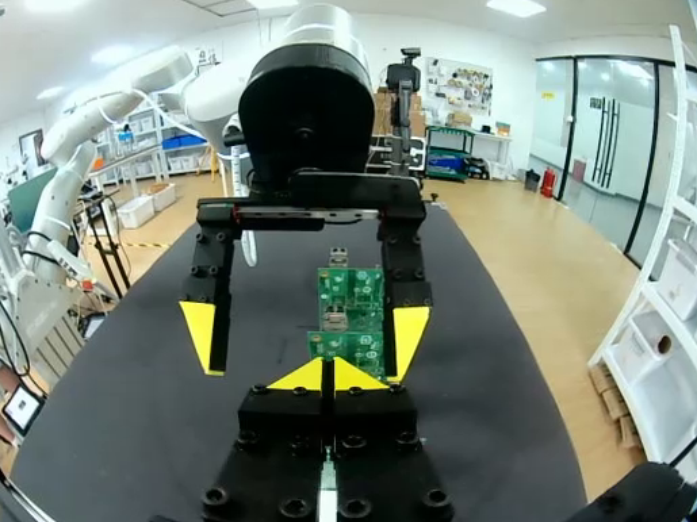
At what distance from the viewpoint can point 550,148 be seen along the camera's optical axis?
11.374 feet

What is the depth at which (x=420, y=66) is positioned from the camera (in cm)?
339.7

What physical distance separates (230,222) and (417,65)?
4.43m

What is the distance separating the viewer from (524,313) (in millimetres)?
1452

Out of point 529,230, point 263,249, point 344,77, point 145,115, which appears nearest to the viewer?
point 344,77

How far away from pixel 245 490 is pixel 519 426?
0.31 meters

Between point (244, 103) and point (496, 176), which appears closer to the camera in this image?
point (244, 103)

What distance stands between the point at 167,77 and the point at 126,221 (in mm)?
2986

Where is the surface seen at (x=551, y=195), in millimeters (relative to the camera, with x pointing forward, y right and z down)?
(3448, 3070, -976)

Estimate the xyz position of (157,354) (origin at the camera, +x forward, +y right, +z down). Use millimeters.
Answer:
(317, -263, 132)

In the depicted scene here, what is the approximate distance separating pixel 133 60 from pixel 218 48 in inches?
75.53

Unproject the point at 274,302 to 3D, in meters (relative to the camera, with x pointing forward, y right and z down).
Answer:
(0.428, -0.114, 0.064)

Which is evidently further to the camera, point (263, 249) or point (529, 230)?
point (529, 230)

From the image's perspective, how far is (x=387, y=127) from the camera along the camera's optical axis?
134.27 inches

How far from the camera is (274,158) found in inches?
5.92

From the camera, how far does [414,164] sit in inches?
133.45

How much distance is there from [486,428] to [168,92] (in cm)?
80.4

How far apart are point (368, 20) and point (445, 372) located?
4.52 m

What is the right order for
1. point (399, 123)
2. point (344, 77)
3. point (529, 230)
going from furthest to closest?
point (529, 230) → point (399, 123) → point (344, 77)

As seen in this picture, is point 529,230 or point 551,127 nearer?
point 529,230

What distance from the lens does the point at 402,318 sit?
0.444ft

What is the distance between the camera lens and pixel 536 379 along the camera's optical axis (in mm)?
286

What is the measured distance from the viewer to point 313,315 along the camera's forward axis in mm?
404
